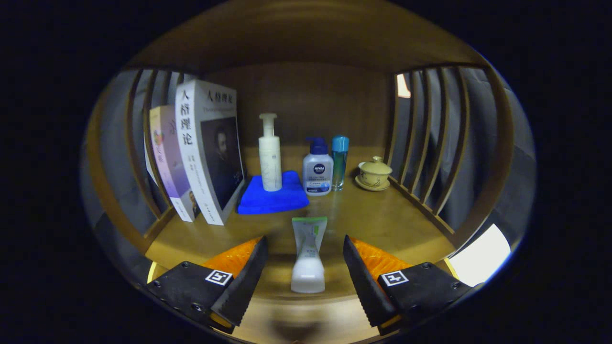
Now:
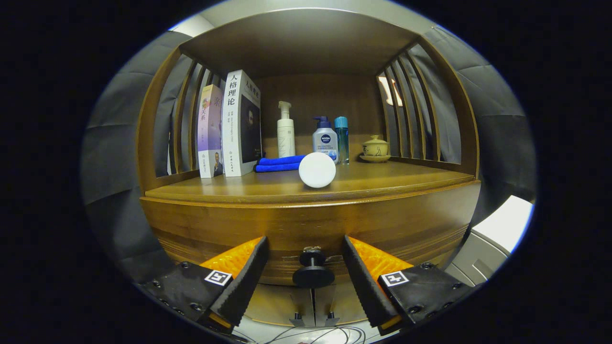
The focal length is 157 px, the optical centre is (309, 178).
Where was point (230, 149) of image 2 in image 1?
[204, 200]
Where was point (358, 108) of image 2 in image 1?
[364, 113]
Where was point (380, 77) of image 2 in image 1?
[400, 77]
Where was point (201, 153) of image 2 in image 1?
[172, 199]
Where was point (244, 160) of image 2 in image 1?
[222, 206]
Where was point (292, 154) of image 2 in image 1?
[278, 184]
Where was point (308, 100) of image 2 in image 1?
[300, 99]
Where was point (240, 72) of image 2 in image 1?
[192, 86]
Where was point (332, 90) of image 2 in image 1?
[333, 86]
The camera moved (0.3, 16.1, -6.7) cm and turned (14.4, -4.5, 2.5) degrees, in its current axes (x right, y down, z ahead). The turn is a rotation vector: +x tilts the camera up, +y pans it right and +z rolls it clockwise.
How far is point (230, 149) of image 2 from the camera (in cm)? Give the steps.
Match in image 1: (204, 200)
Lens distortion: too large to triangulate
Estimated depth ≈ 26.5 cm
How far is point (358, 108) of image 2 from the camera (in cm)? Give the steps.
Match in image 1: (364, 113)
Lens distortion: too large to triangulate
Estimated depth ≈ 46.1 cm
